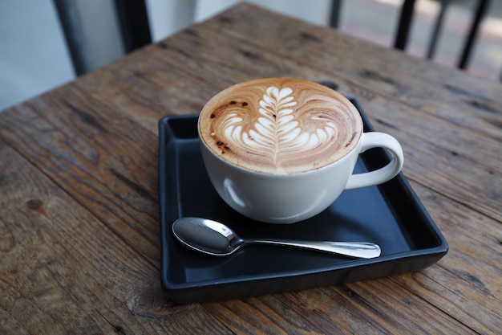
**What gripper opening do I need for the white coffee cup at (x=289, y=185)? (Unit: centimeters) Format: JSON**
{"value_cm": 8.5}

**How far does the camera sit from the black square tray at (x=284, y=265)? (Unit: centimeters) Format: JSON**
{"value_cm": 40.3}

**To pick up the black square tray at (x=284, y=265), how wide is it across? (Unit: centimeters) Format: JSON**
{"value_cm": 18.1}

